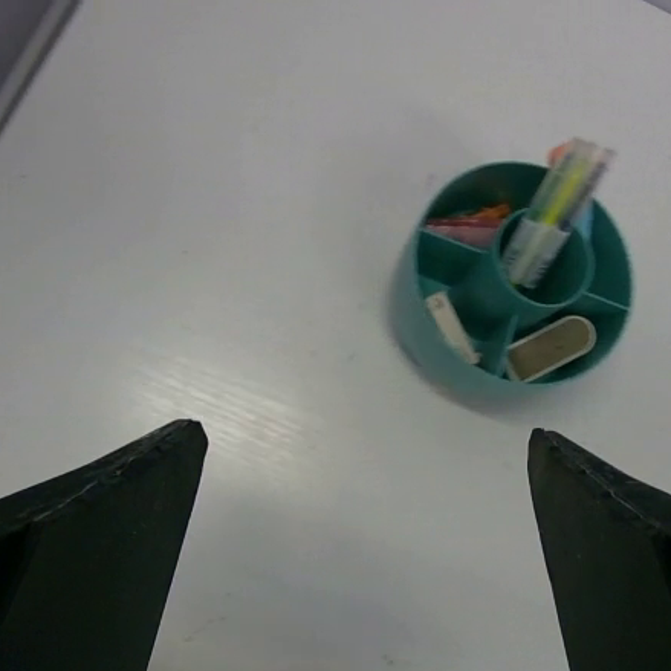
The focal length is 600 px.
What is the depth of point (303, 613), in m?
0.405
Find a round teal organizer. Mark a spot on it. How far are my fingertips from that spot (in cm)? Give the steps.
Where the fingertips would meet: pixel (362, 439), depth ~ 14.9 cm
Round teal organizer: pixel (480, 283), depth ~ 37.3 cm
Forward = object depth - fingertip depth = 37.3 - 14.9 = 22.4 cm
Right of the fingertips ~ 6.4 cm
Down from the fingertips ~ -7.2 cm
Distance = sqrt(forward**2 + right**2 + down**2) = sqrt(22.4**2 + 6.4**2 + (-7.2)**2) = 24.4 cm
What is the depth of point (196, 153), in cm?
44.8
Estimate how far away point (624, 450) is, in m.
0.470
